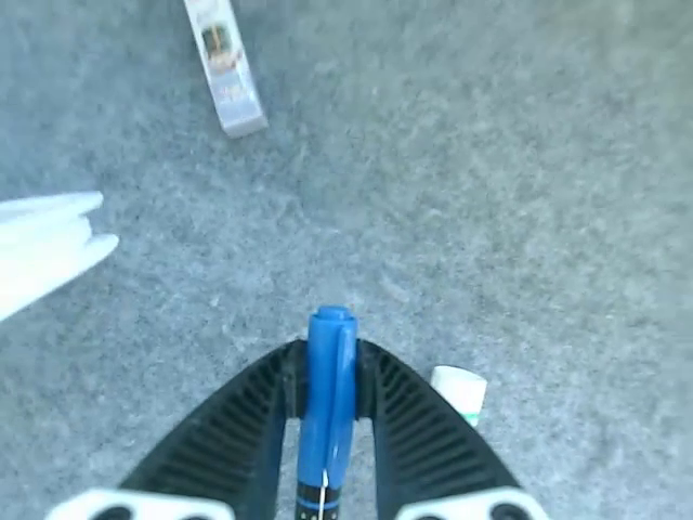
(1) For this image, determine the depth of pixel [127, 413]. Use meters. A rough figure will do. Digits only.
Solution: 0.19
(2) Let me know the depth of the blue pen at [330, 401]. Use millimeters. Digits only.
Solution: 122
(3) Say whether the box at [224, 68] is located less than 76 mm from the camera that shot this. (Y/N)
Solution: N
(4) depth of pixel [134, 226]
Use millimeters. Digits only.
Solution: 194
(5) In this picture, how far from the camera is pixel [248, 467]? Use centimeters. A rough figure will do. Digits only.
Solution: 9
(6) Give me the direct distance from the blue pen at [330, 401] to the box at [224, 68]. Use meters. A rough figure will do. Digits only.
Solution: 0.13
